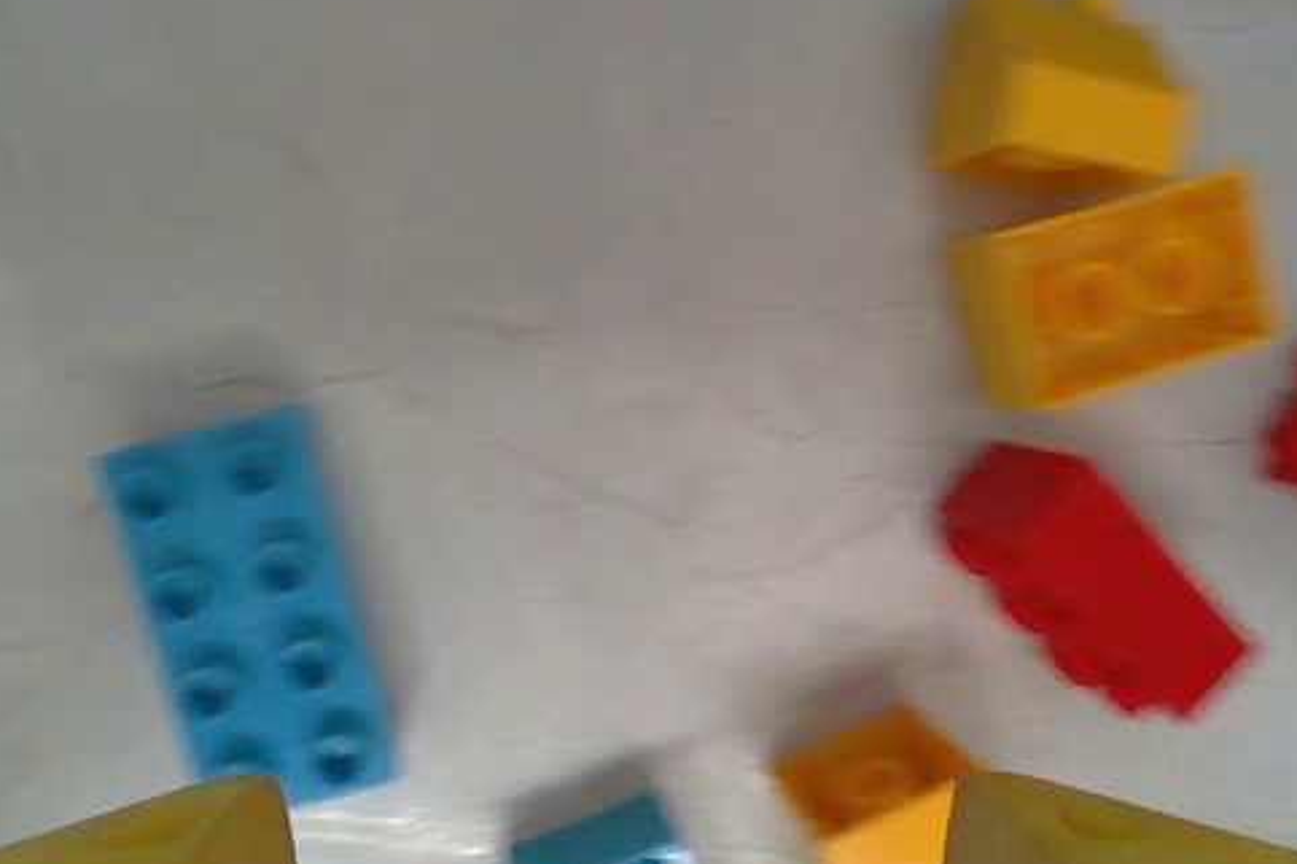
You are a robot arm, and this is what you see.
Input: Give your best guess for how wide the long blue brick at (254, 601) is. Report lengths in centimetres. Roughly is fine.
Output: 3 centimeters
Input: From end to end, how long is the long blue brick at (254, 601), in centimetres? Roughly is fine.
Output: 6 centimeters
Input: Camera distance of the long blue brick at (254, 601), in centimetres? Roughly is fine.
Output: 17 centimeters
